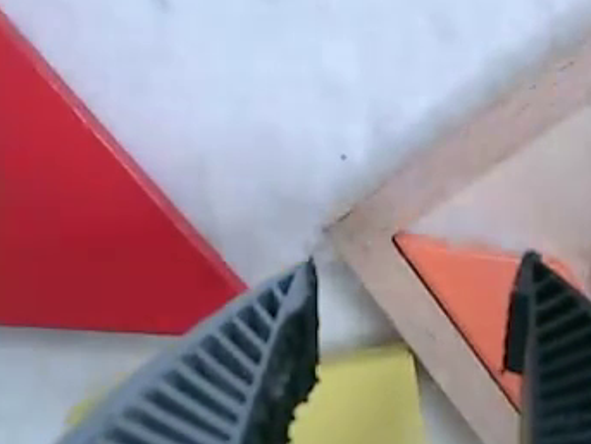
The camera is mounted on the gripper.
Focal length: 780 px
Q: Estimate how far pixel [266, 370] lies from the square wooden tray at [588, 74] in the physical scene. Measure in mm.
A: 98 mm
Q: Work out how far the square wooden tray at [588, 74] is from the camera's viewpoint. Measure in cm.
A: 15.8 cm
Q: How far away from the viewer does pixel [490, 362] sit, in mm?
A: 165 mm
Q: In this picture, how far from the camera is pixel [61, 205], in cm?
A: 15.8 cm
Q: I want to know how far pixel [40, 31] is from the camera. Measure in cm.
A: 16.2 cm
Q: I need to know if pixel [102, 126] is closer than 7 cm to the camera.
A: no
